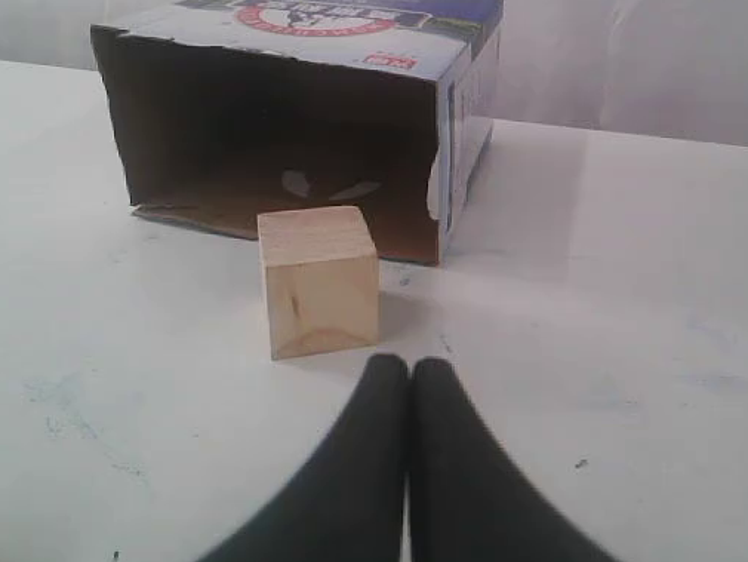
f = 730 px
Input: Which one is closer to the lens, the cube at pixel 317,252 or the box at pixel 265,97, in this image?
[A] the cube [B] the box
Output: A
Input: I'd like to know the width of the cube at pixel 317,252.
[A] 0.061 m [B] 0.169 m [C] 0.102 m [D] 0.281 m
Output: A
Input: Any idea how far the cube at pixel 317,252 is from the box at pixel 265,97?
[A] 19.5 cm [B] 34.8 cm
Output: B
